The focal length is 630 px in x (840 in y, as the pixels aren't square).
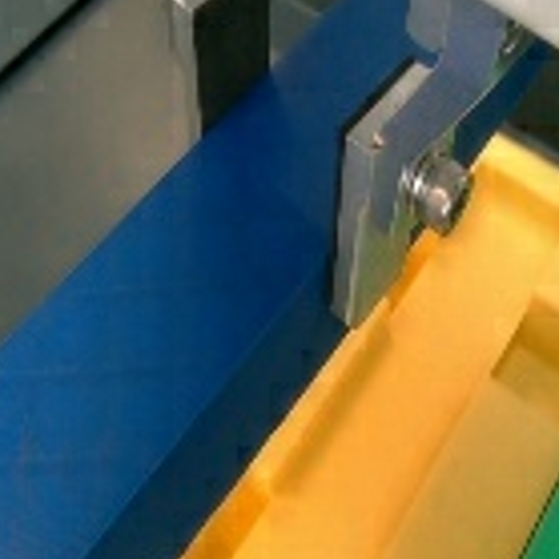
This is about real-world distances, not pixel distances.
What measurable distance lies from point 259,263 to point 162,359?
0.086 ft

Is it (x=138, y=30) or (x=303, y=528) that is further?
(x=138, y=30)

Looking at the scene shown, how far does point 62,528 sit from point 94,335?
0.03 m

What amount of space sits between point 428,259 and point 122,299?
0.498 feet

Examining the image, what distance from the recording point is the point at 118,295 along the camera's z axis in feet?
0.43

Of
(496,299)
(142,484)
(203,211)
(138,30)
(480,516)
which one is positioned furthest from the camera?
(138,30)

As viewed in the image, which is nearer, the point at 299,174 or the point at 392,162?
the point at 392,162

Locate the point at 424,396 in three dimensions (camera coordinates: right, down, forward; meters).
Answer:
(0.051, 0.031, 0.223)

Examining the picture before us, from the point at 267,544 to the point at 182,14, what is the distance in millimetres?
127

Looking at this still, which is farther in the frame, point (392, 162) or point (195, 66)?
point (195, 66)

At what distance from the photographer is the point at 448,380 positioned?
0.23 m

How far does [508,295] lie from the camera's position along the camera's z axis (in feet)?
0.79

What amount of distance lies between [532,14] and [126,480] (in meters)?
0.08

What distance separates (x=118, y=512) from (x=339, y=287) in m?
0.06

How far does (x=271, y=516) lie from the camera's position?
0.21 metres

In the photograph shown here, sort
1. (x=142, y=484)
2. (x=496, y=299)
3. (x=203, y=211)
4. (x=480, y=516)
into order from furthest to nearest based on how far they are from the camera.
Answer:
(x=496, y=299) → (x=480, y=516) → (x=203, y=211) → (x=142, y=484)

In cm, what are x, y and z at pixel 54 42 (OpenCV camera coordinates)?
(-14.7, -11.5, 41.3)

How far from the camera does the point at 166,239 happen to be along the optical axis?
13.9 cm

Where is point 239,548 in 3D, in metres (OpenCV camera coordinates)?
(-0.013, 0.067, 0.203)

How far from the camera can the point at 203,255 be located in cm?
13.6

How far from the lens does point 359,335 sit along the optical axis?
231 millimetres

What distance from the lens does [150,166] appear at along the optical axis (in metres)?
0.35

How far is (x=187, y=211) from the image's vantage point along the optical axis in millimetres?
142
